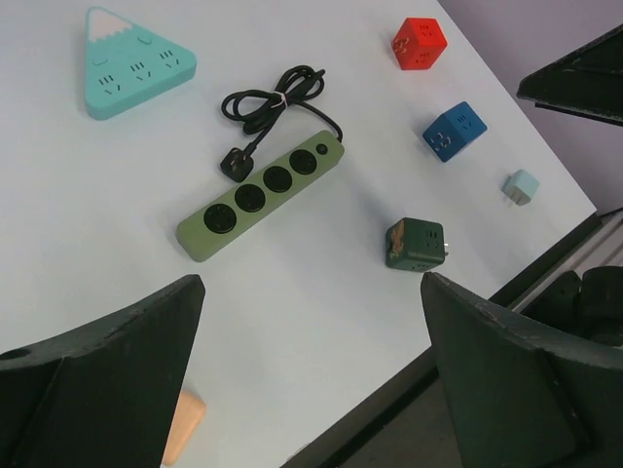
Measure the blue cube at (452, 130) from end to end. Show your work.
Physical span: about 8.0 cm
Edge pixels: (432, 147), (475, 113)
Apparent span = sqrt((475 - 432)^2 + (147 - 113)^2) = 55 px
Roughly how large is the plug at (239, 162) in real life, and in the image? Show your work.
Physical span: about 3.7 cm
Edge pixels: (228, 176), (246, 154)
Apparent span = sqrt((246 - 228)^2 + (176 - 154)^2) = 28 px
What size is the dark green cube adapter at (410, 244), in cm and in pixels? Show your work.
Physical span: about 7.5 cm
Edge pixels: (385, 244), (444, 244)
Apparent span = 444 - 385 = 59 px
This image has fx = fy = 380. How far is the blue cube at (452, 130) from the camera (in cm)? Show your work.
Distance = focal length * physical span / apparent span = 380 * 8.0 / 55 = 55.3 cm
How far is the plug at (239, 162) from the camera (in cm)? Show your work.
Distance = focal length * physical span / apparent span = 380 * 3.7 / 28 = 50.2 cm
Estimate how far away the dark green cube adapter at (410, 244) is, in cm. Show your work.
Distance = focal length * physical span / apparent span = 380 * 7.5 / 59 = 48.3 cm
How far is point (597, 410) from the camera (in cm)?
5.8
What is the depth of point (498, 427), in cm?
8.8
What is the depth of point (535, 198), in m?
0.649
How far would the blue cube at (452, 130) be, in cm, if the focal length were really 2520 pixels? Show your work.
Distance = focal length * physical span / apparent span = 2520 * 8.0 / 55 = 366.5 cm
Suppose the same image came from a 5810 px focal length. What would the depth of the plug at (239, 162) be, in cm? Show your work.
Distance = focal length * physical span / apparent span = 5810 * 3.7 / 28 = 767.8 cm
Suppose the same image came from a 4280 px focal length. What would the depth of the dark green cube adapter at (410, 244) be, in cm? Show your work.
Distance = focal length * physical span / apparent span = 4280 * 7.5 / 59 = 544.1 cm
